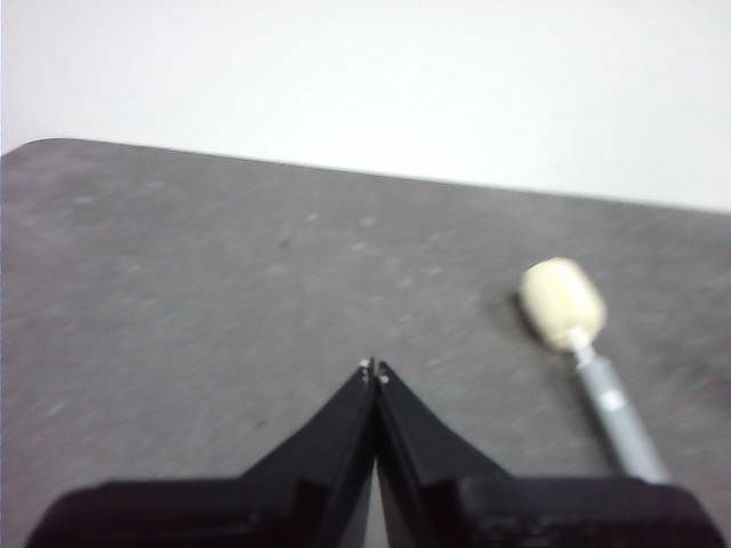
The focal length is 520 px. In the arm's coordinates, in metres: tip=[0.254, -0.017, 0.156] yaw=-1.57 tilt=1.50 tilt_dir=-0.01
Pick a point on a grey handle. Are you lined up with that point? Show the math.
Grey handle: at (631, 440)
Going straight down, the gripper lands: below the picture
Offset right in the picture ≈ 0.181 m
Offset up in the picture ≈ 0.142 m
Picture right, in the arm's axes = (cos(yaw), sin(yaw)) = (cos(-1.57), sin(-1.57)) = (0.001, -1.000)
Picture up, in the arm's axes = (-sin(yaw), cos(yaw)) = (1.000, 0.001)
Move = offset right × picture right + offset up × picture up = 0.181 × (0.001, -1.000) + 0.142 × (1.000, 0.001) = (0.142, -0.181) m
Target = tip + move = (0.254, -0.017) + (0.142, -0.181) = (0.396, -0.198) m
Length of the move = √(0.142² + (-0.181)²) = 0.230 m
Lined up (within 0.02 m)? 0.230 ≥ 0.02, so no
